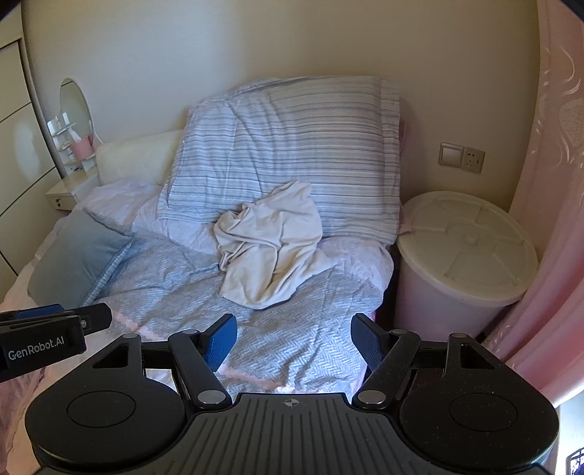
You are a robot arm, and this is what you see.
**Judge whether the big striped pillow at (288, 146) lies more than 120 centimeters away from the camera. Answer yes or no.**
No

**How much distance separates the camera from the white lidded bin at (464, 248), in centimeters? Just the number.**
67.4

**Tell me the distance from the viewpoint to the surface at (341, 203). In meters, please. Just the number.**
0.709

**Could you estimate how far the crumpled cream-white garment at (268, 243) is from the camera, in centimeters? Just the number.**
68.6

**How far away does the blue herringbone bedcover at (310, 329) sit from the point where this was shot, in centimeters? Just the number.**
51.5

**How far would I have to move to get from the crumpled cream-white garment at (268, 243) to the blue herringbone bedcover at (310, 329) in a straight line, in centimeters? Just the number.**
26.2

